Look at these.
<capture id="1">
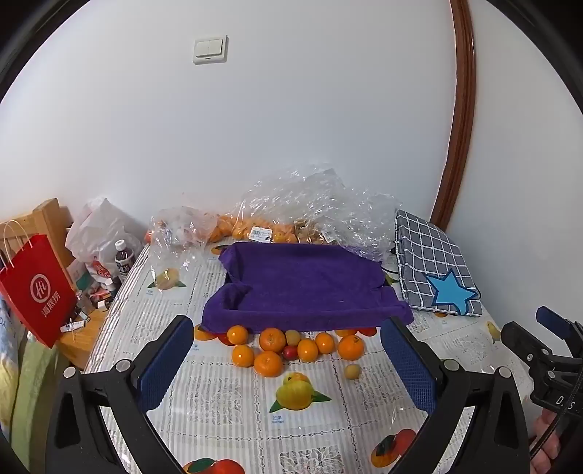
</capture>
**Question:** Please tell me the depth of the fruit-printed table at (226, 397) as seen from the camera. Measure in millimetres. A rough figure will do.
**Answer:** 255 millimeters

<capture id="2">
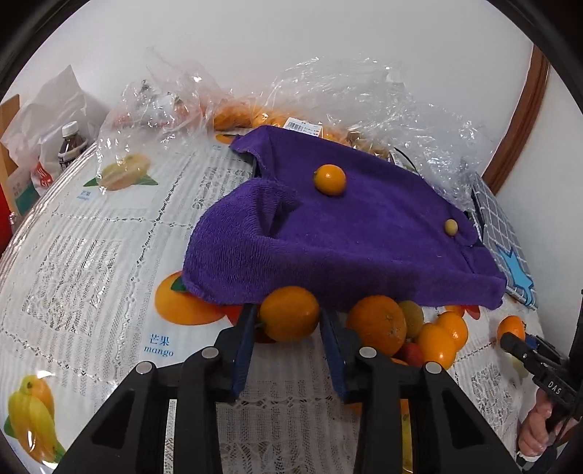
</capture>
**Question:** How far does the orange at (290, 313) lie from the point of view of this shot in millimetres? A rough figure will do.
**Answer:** 109 millimeters

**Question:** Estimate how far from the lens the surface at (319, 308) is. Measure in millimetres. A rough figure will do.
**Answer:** 116 millimeters

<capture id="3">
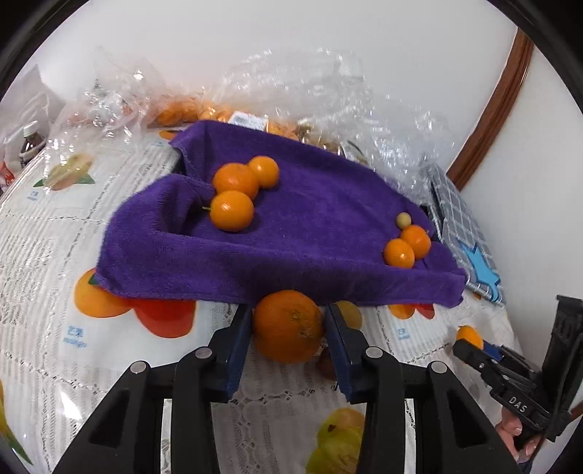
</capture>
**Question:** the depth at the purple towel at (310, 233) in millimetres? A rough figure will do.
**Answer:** 206 millimeters

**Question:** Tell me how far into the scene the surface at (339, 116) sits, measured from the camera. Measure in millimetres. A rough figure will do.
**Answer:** 334 millimeters

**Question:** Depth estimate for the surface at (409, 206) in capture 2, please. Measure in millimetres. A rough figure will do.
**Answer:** 282 millimeters

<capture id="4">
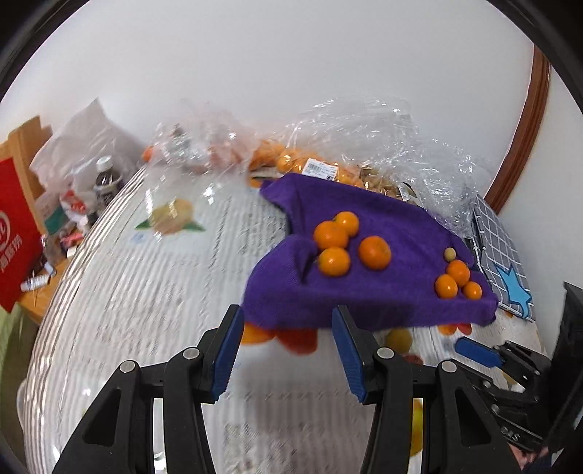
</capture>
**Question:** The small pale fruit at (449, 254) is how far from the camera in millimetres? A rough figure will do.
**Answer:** 307 millimeters

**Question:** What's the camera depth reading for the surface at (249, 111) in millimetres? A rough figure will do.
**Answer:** 392 millimeters

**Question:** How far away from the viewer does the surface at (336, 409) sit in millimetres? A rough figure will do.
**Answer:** 144 millimeters

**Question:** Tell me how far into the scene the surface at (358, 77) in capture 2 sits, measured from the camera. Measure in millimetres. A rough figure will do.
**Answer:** 295 millimeters

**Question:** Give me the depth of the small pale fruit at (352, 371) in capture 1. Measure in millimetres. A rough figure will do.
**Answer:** 292 millimeters

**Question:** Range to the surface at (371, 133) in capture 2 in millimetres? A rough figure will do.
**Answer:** 338 millimeters

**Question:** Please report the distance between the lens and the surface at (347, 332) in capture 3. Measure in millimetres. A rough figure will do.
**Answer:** 92 millimeters

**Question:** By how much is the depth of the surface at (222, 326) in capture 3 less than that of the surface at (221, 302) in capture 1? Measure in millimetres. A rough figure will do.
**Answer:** 233 millimeters

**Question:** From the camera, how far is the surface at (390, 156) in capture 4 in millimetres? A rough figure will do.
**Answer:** 387 millimeters

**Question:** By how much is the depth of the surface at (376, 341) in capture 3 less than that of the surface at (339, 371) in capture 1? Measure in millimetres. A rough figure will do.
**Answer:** 150 millimeters

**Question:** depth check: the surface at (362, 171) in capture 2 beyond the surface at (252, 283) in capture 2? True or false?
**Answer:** true

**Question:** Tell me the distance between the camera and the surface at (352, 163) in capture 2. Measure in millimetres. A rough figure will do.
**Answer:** 286 millimeters

